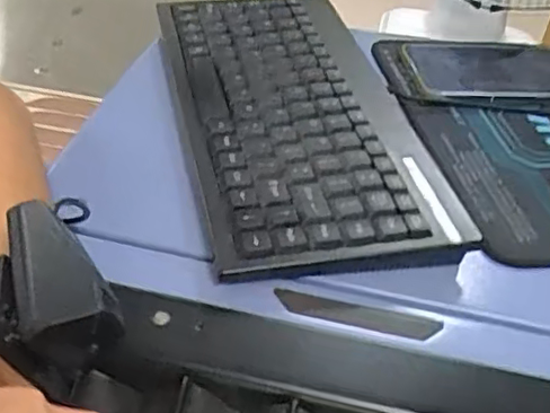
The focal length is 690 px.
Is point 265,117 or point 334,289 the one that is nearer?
point 334,289

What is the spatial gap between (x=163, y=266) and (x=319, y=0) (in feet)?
0.98

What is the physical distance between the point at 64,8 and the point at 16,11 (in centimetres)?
8.7

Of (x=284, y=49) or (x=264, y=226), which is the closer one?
(x=264, y=226)

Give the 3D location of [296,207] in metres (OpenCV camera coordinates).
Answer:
(0.012, 0.000, 0.381)

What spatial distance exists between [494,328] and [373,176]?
10.5 cm

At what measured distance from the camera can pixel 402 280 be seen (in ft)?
1.26

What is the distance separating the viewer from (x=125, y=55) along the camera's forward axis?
3.252ft

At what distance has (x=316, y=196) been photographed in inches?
15.28

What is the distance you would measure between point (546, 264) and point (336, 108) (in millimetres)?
158

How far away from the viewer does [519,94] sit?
53.4 cm

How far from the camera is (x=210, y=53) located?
49.5cm

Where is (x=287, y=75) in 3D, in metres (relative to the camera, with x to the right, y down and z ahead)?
(0.009, -0.092, 0.477)

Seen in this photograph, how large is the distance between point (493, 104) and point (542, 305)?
18.9cm

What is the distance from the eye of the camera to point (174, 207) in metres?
0.39

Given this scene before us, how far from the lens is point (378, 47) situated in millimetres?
571

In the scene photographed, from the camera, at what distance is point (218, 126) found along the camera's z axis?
0.43 meters

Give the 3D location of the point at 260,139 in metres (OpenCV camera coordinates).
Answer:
(-0.009, -0.042, 0.424)

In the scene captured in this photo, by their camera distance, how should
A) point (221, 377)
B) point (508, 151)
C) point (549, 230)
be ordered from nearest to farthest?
point (221, 377), point (549, 230), point (508, 151)

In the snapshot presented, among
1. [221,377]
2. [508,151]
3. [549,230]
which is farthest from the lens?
[508,151]

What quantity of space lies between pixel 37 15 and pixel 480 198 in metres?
0.86

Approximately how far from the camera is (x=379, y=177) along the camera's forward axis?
0.41 m

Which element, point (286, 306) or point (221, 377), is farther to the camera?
point (286, 306)
